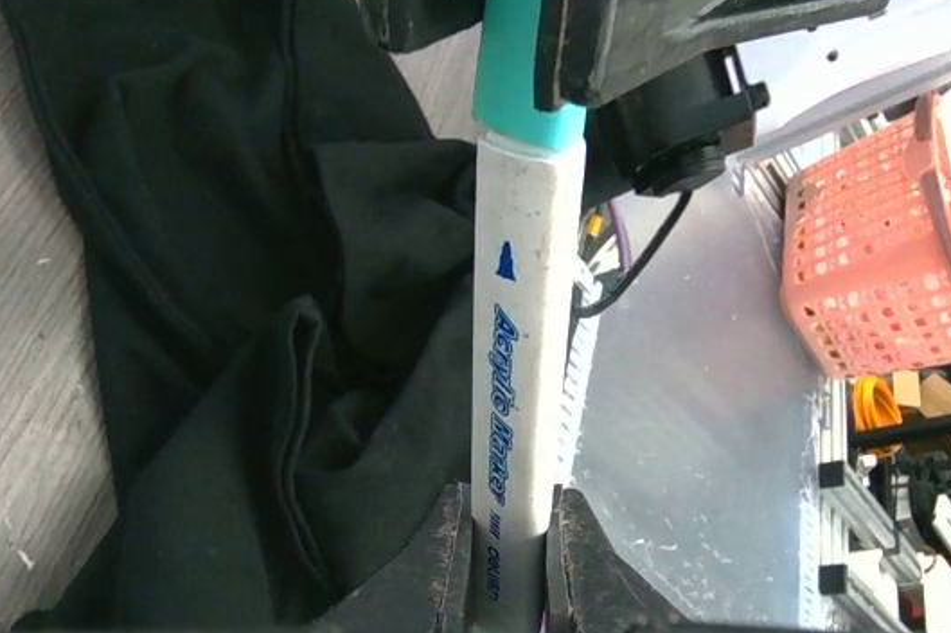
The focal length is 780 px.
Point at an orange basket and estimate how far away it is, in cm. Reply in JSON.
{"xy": [881, 312], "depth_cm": 74.7}
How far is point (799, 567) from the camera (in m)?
0.706
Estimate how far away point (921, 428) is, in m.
3.263
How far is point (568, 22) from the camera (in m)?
0.064
